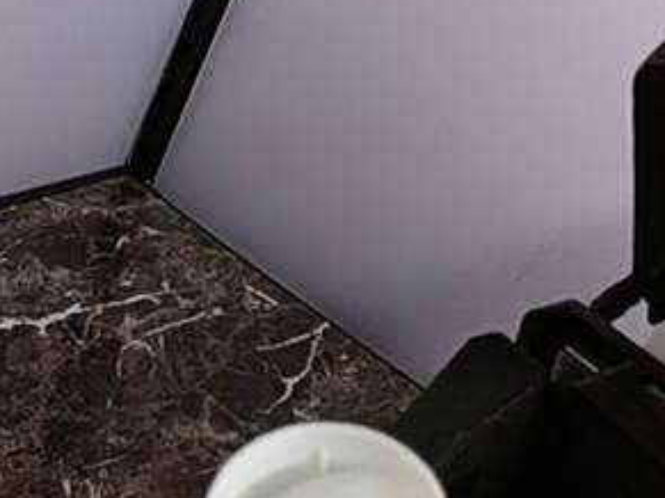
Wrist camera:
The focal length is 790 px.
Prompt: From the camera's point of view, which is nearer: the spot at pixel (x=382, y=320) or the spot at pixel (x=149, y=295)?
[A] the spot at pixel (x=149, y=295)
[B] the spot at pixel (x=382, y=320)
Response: [A]

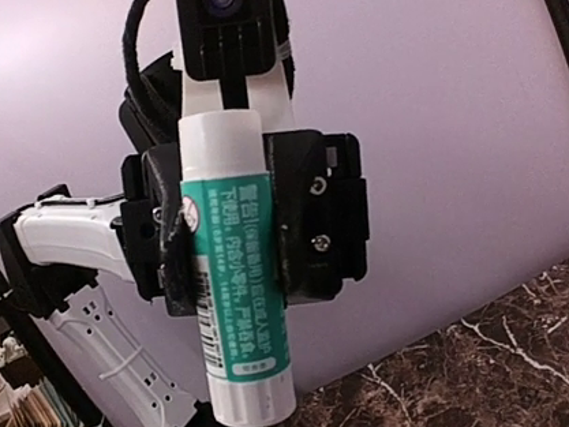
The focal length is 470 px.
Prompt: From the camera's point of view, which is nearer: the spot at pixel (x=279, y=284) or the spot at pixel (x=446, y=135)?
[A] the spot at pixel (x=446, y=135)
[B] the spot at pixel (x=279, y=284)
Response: [B]

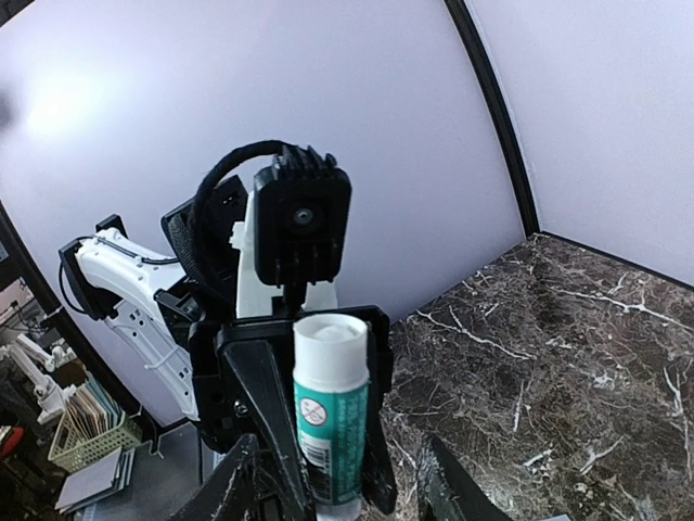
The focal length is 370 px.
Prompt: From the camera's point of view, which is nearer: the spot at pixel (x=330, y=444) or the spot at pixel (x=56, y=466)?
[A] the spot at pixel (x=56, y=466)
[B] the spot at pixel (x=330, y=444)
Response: [B]

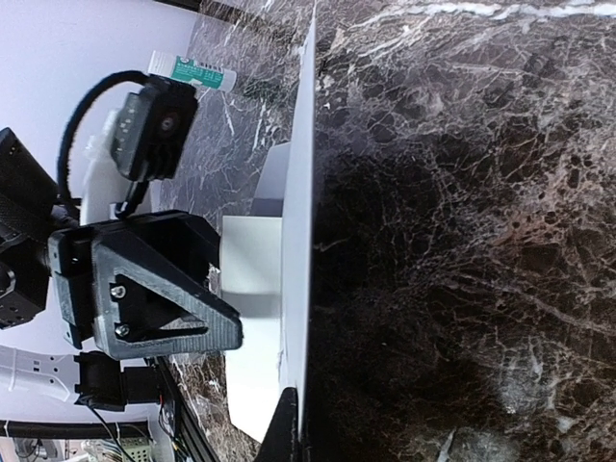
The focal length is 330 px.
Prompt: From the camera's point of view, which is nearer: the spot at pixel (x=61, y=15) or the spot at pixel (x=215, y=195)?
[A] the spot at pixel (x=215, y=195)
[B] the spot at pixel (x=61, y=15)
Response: [A]

